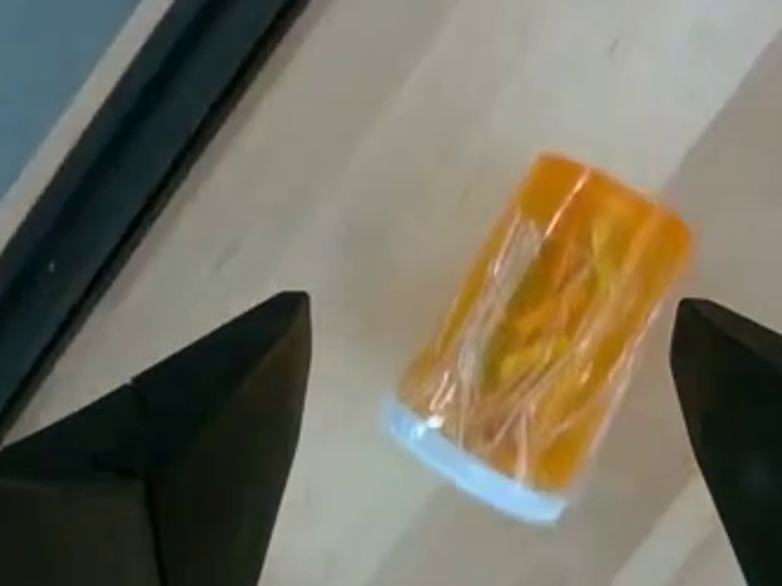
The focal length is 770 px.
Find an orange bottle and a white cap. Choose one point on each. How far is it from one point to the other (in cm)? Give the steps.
Orange bottle: at (516, 381), depth ≈ 14.9 cm
White cap: at (530, 504), depth ≈ 14.9 cm
Difference in the image plane ≈ 2.4 cm
Depth difference = 14.9 − 14.9 = 0.0 cm
Straight-line distance = √(difference in the image plane² + depth difference²) = √(2.4² + 0.0²) = 2.4 cm
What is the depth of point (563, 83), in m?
0.191
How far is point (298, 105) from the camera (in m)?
0.196
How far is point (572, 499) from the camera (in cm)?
18.9
